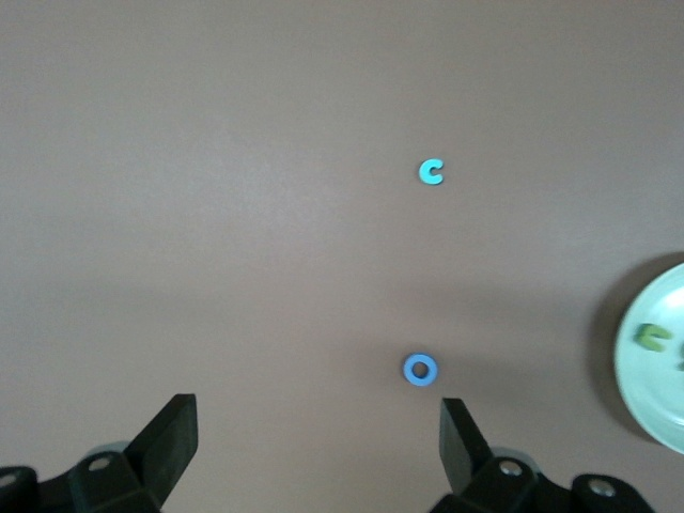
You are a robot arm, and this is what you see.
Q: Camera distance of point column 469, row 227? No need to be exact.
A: That's 42 cm.
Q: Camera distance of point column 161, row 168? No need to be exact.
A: That's 44 cm.
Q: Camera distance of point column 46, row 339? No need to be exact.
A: That's 46 cm.
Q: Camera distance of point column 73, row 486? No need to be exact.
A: That's 10 cm.
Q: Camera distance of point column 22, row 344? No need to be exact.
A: That's 46 cm.
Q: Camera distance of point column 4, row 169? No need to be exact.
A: That's 45 cm.
